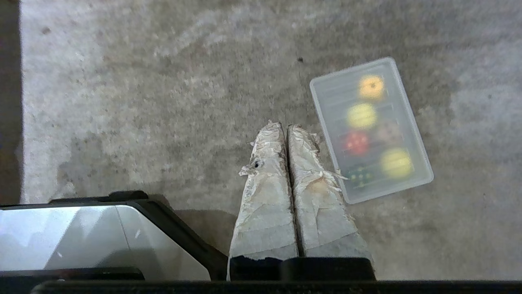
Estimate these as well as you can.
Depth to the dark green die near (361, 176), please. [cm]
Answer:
56.1 cm
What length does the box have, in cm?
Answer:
27.7 cm
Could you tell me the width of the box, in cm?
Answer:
18.8 cm
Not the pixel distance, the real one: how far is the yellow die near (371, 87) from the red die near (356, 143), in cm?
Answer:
12.6 cm
